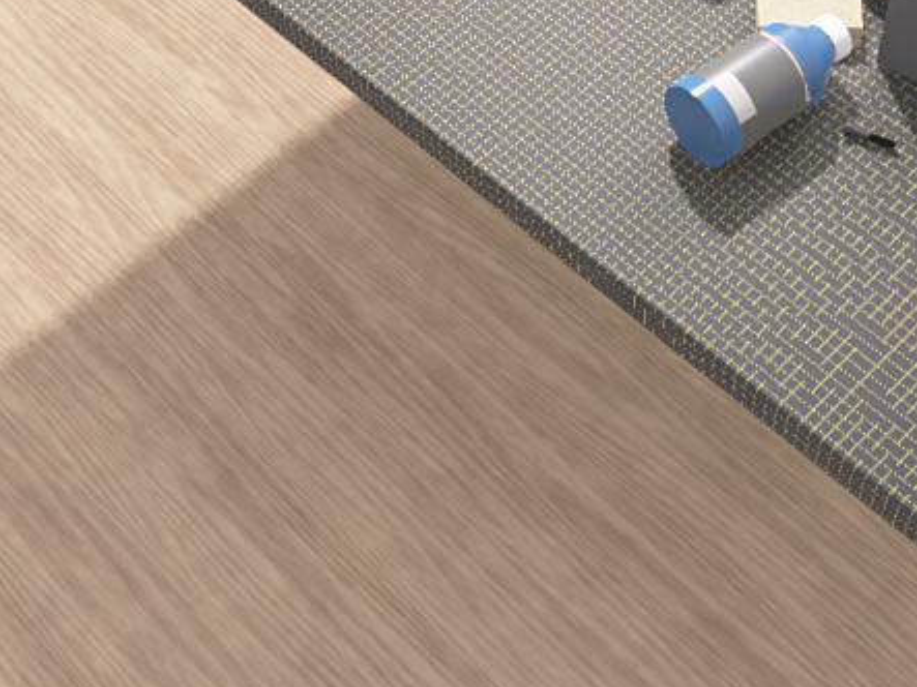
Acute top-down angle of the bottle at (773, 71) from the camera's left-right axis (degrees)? ~36°
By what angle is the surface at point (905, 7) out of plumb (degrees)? ~0°
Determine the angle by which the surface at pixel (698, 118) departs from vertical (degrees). ~1°
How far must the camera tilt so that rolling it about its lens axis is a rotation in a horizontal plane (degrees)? ~32°
